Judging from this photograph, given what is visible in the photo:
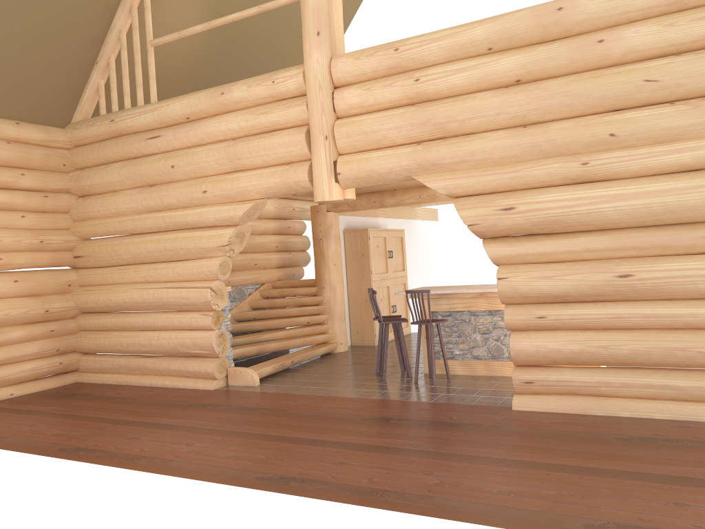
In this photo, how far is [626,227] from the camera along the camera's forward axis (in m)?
6.46

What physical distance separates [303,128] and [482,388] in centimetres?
420

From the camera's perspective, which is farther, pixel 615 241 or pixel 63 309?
pixel 63 309

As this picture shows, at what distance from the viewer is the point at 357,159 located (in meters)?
7.83

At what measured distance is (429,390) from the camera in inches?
320

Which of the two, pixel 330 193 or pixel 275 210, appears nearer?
pixel 330 193

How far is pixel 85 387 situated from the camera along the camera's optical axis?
10.0 meters

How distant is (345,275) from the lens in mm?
12755

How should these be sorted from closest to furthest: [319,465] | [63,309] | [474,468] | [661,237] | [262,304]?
[474,468] < [319,465] < [661,237] < [63,309] < [262,304]

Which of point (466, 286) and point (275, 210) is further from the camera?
point (275, 210)

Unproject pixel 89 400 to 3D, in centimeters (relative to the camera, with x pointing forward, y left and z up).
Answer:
(894, 384, -199)

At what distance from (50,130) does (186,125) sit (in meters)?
2.74

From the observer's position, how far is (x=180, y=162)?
9258 millimetres

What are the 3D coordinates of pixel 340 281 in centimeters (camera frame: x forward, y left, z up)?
(1210, 24, -33)

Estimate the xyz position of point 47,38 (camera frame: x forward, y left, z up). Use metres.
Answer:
(9.39, 4.69, 3.48)

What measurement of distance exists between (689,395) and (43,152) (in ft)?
32.6

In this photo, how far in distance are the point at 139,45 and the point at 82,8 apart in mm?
951

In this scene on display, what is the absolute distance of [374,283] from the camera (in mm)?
12533

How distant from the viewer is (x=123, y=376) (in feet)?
33.0

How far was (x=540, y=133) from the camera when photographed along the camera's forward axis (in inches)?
264

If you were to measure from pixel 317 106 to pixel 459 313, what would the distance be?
11.9 ft

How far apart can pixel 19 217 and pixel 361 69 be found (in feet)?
19.9

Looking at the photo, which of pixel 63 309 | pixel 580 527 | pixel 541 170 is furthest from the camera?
pixel 63 309
